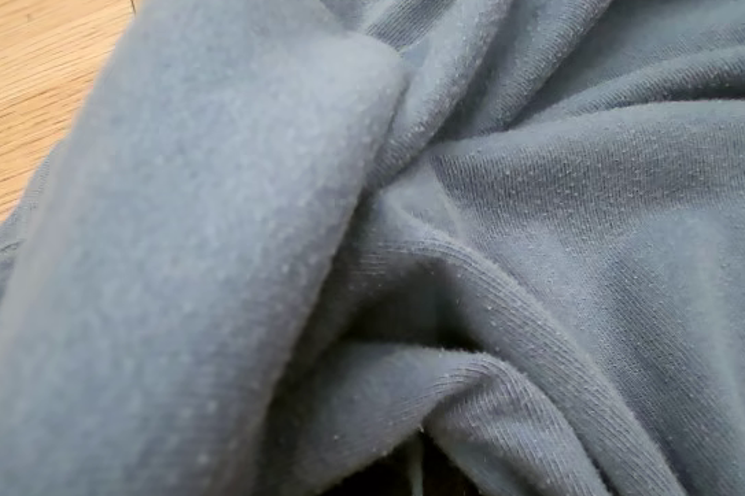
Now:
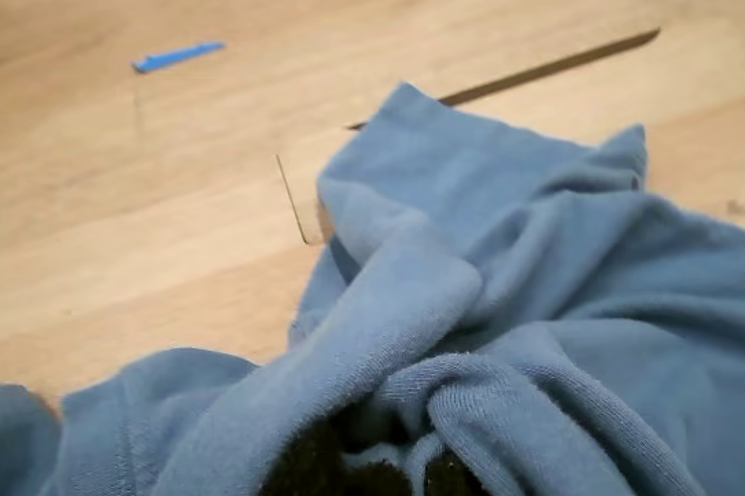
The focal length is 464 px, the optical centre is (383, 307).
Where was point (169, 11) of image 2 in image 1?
out of view
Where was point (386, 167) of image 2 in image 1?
out of view
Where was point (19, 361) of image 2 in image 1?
out of view
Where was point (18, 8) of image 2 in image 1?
out of view
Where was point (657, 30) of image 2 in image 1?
out of view
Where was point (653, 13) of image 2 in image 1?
out of view
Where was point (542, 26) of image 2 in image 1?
out of view
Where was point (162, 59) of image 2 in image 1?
out of view
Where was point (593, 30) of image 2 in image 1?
out of view
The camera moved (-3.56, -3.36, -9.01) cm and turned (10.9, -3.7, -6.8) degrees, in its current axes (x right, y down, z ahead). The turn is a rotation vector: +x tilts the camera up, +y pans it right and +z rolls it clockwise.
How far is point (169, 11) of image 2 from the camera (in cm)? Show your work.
In image 1: out of view, so can't triangulate
Estimated depth ~ 44.2 cm
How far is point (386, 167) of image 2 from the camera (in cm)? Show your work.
In image 1: out of view, so can't triangulate
Estimated depth ~ 27.5 cm
